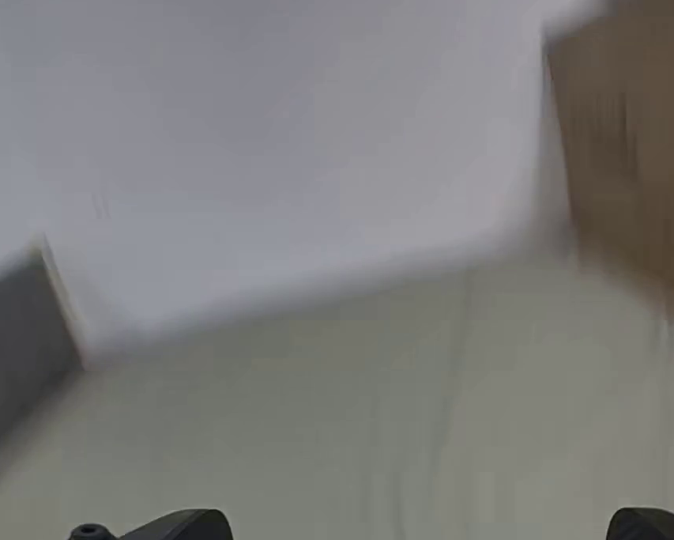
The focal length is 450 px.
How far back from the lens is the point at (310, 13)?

1026 mm

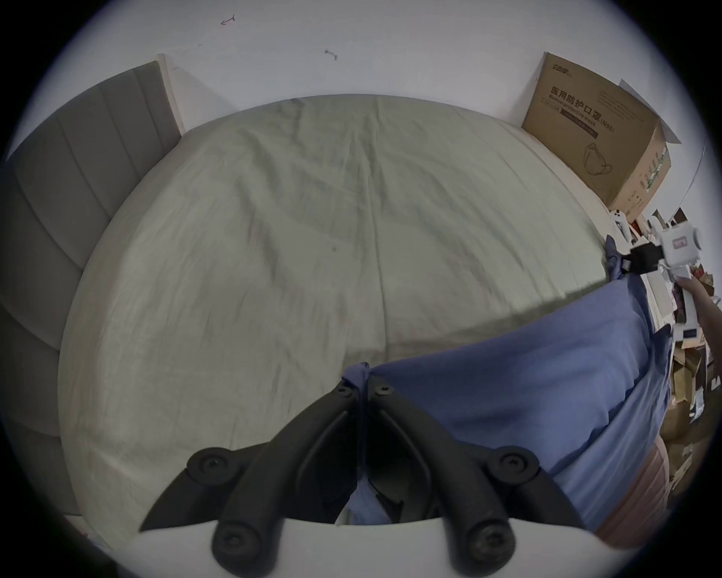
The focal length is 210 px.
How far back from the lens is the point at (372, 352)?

138 mm

